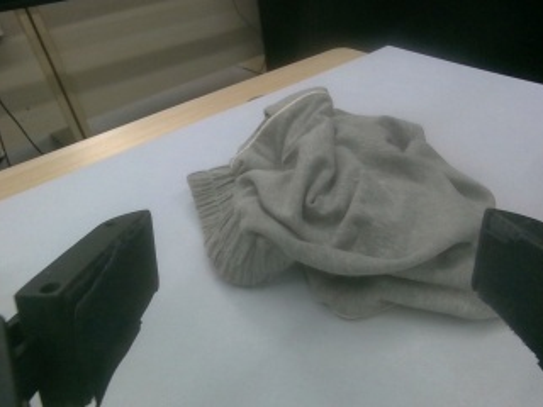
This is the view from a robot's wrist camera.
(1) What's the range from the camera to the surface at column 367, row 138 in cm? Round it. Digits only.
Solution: 25
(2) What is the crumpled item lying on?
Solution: The crumpled item is lying on a white tabletop surface.
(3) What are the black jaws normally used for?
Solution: They are used for gripping and picking up objects.
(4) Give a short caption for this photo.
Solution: Crumpled grey clothing between gripper jaws
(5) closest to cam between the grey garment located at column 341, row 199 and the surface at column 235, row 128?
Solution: grey garment located at column 341, row 199
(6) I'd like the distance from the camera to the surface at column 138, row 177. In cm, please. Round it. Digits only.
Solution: 35
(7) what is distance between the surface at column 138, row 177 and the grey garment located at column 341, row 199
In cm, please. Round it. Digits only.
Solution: 22
